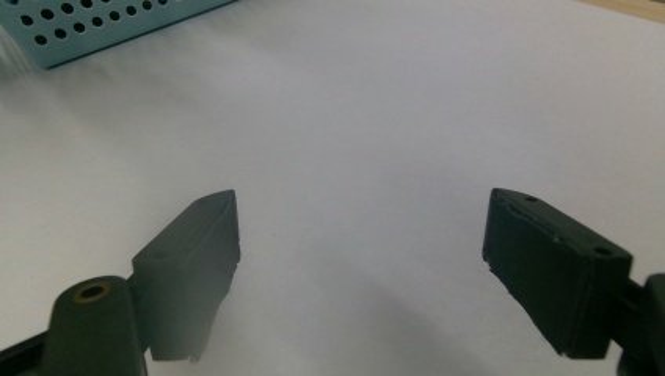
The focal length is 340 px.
What's the as-the-crow-flies distance from the surface at x=123, y=162 to the surface at x=552, y=141?
A: 56 cm
B: 26 cm
C: 120 cm
B
What's the as-the-crow-flies distance from the surface at x=454, y=345 to the surface at x=159, y=113?
A: 14 cm
B: 24 cm
B
What's the as-the-crow-flies distance from the surface at x=298, y=54 to the surface at x=386, y=320?
A: 23 cm
B: 33 cm
A
Along the viewing direction, how far away is the surface at x=298, y=54?
A: 28 cm
B: 15 cm
A
Depth to the surface at x=123, y=162, please.
A: 14 cm
B: 9 cm
C: 21 cm
C
How much farther away does the surface at x=386, y=320 sit than the surface at x=604, y=310?
A: 5 cm
B: 11 cm
C: 4 cm
D: 8 cm
D
how far away is the surface at x=159, y=113 from the camera in this shot
A: 24 cm
B: 37 cm
C: 11 cm
D: 16 cm
A
How far back from the lens is the surface at x=552, y=141?
A: 14 cm
B: 20 cm
B
